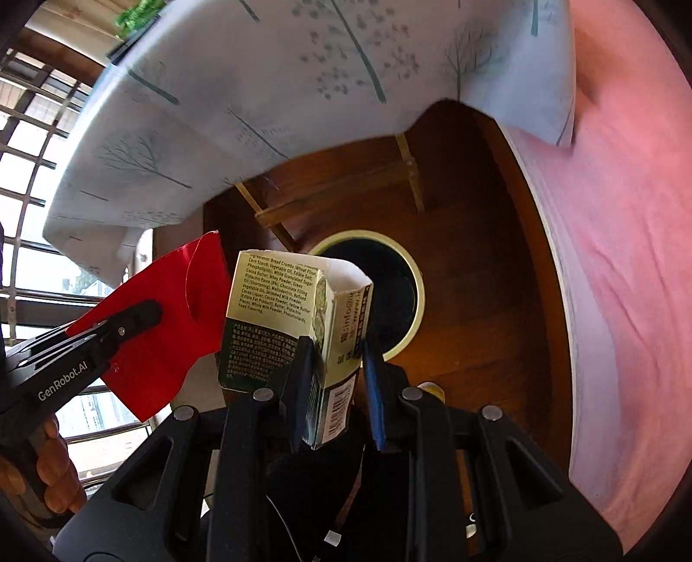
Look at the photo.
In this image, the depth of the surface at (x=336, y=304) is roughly 10.3 centimeters.
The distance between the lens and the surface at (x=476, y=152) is 61.6 centimeters.
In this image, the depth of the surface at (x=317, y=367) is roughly 10.6 centimeters.
